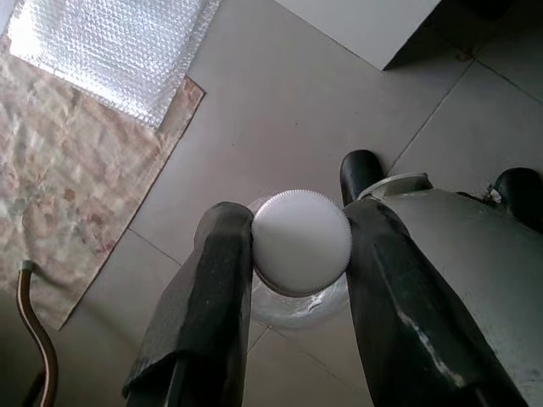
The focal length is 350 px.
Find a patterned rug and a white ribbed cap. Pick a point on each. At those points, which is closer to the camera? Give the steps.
Patterned rug: pixel (80, 163), depth ≈ 65.6 cm
White ribbed cap: pixel (300, 231), depth ≈ 8.6 cm
Compare the depths: 8.6 < 65.6
Closer to the camera: white ribbed cap
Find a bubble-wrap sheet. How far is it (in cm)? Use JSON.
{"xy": [127, 51], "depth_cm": 57.1}
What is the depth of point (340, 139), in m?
0.57
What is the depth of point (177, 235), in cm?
65.9
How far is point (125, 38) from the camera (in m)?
0.57
